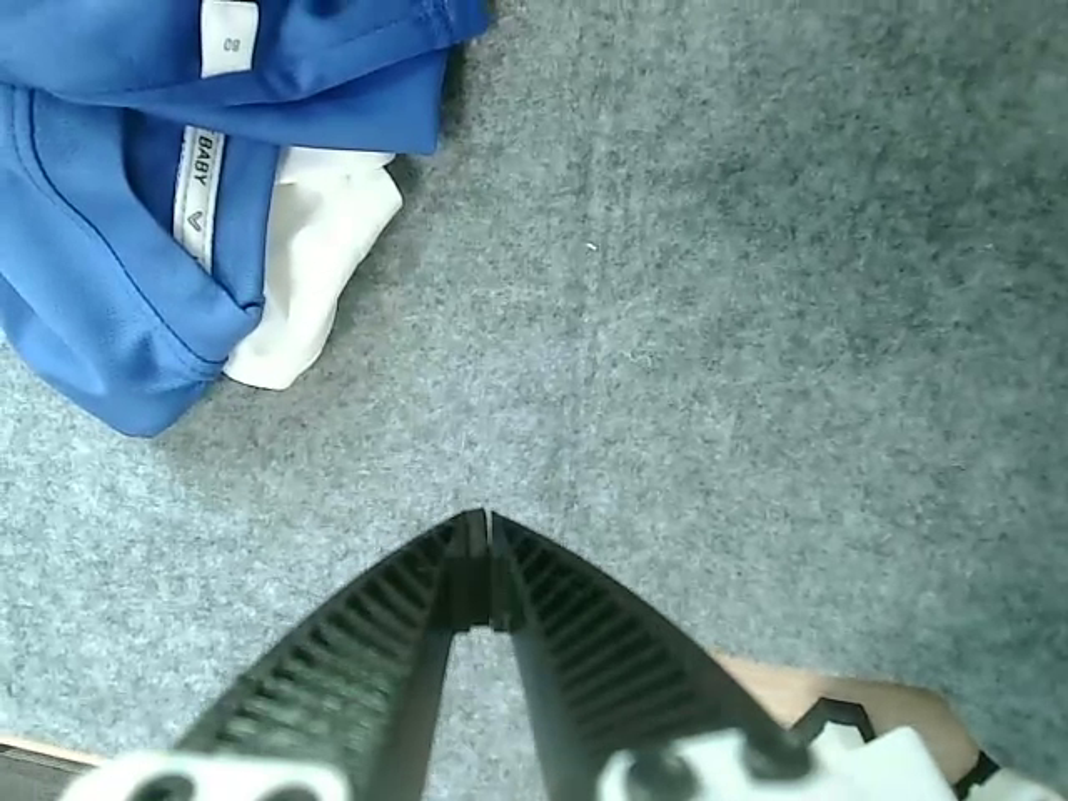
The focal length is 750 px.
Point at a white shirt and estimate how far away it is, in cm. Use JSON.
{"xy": [319, 251], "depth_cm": 22.4}
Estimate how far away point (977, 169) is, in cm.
21.2
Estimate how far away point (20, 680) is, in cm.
30.0
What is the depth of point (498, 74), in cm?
22.9
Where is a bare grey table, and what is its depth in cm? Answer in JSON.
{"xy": [801, 251], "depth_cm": 22.4}
